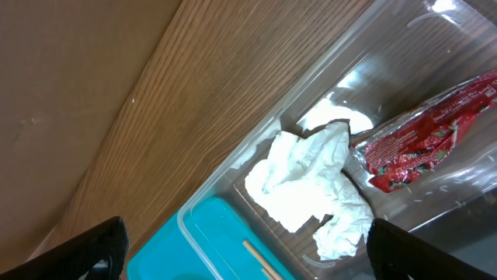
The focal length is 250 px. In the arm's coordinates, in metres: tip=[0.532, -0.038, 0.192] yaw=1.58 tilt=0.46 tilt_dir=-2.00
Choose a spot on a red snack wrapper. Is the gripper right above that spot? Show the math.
Red snack wrapper: at (413, 142)
Going straight down, the gripper lands at: (319, 135)
Error right in the picture ~ 0.080 m
Error up in the picture ~ 0.004 m
Picture right, in the arm's axes = (cos(yaw), sin(yaw)) = (cos(1.58), sin(1.58)) = (-0.009, 1.000)
Picture up, in the arm's axes = (-sin(yaw), cos(yaw)) = (-1.000, -0.009)
Move = error right * picture right + error up * picture up = 0.080 * (-0.009, 1.000) + 0.004 * (-1.000, -0.009) = (-0.005, 0.080) m
New position = tip + move = (0.532, -0.038) + (-0.005, 0.080) = (0.527, 0.042) m
Length of the move = sqrt((-0.005)**2 + 0.080**2) = 0.080 m
Lined up (within 0.02 m)? 0.080 >= 0.02, so no
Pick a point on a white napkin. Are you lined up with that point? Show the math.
White napkin: at (297, 185)
Going straight down, the gripper lands at: (319, 135)
Error right in the picture ~ -0.015 m
Error up in the picture ~ -0.052 m
Picture right, in the arm's axes = (cos(yaw), sin(yaw)) = (cos(1.58), sin(1.58)) = (-0.009, 1.000)
Picture up, in the arm's axes = (-sin(yaw), cos(yaw)) = (-1.000, -0.009)
Move = error right * picture right + error up * picture up = -0.015 * (-0.009, 1.000) + (-0.052) * (-1.000, -0.009) = (0.052, -0.015) m
New position = tip + move = (0.532, -0.038) + (0.052, -0.015) = (0.584, -0.053) m
Length of the move = sqrt(0.052**2 + (-0.015)**2) = 0.054 m
Lined up (within 0.02 m)? 0.054 >= 0.02, so no
